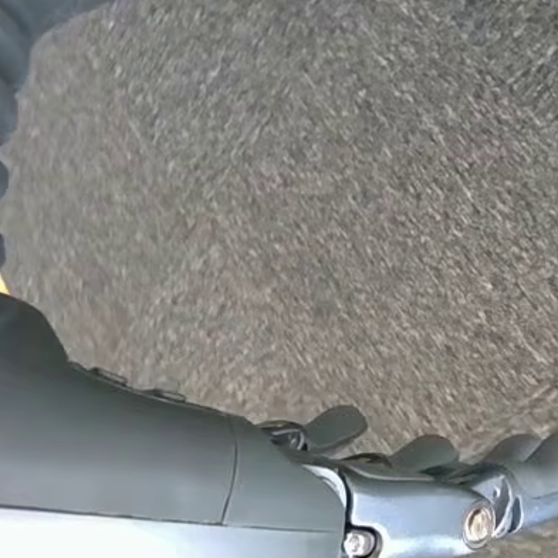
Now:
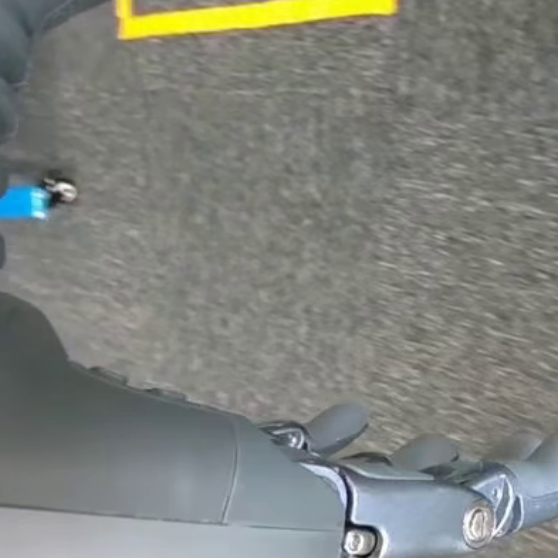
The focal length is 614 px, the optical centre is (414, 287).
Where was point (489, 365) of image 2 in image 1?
[507, 370]
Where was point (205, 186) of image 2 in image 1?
[195, 228]
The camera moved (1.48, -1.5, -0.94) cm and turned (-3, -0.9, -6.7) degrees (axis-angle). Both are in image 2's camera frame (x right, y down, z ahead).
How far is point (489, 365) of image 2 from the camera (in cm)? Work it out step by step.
Match in image 1: (507, 370)
Lens distortion: small
With the camera's turn undone = (507, 370) rotated by (3, 0.9, 6.7) degrees = (508, 348)
Shift in x = 508 − 489 = 19 px
Pixels from centre = 508 − 414 = 94 px
Depth = (focal length × move right − pixels from centre × move ahead) / shift = (614 × 1.48 − 94 × (-0.94)) / 19 = (908.72 − (-88.36)) / 19 = 997.08 / 19 = 52.5 cm
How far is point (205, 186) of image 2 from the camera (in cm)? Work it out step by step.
Match in image 1: (195, 228)
Lens distortion: small
With the camera's turn undone = (195, 228) rotated by (3, 0.9, 6.7) degrees = (214, 171)
Shift in y = 171 − 186 = -15 px
Pixels from centre = 171 − 287 = -116 px
Depth = (focal length × move down − pixels from centre × move ahead) / shift = (614 × (-1.5) − (-116) × (-0.94)) / (-15) = (-921 − 109.04) / (-15) = -1030.04 / (-15) = 68.7 cm
